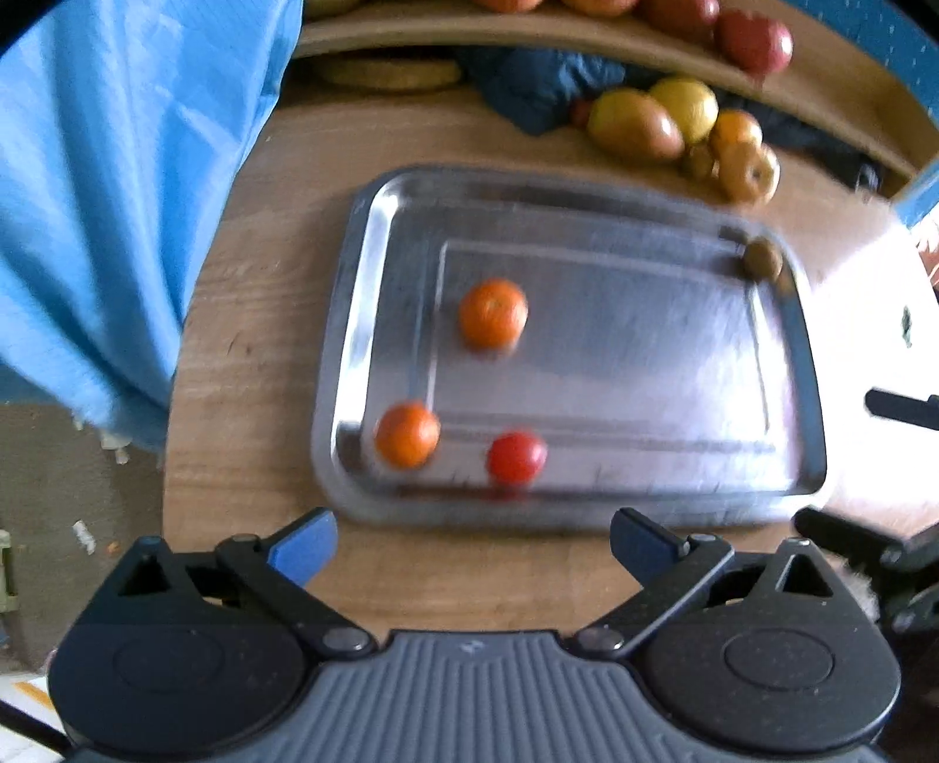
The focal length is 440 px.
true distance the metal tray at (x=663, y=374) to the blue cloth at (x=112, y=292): 31 centimetres.
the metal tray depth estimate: 22 centimetres.
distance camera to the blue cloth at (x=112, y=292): 17 centimetres.
